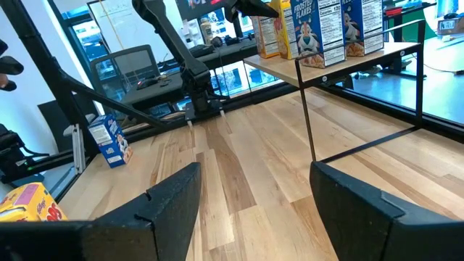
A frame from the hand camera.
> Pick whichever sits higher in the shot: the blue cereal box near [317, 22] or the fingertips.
the blue cereal box near [317, 22]
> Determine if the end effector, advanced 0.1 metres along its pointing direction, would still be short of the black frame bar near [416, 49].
yes
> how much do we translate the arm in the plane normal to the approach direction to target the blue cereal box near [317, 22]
0.107 metres right / 0.084 metres up
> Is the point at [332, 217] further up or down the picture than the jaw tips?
down
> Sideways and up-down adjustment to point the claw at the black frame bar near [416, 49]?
0.260 metres right / 0.047 metres up
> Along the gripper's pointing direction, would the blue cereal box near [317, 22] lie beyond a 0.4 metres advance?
no
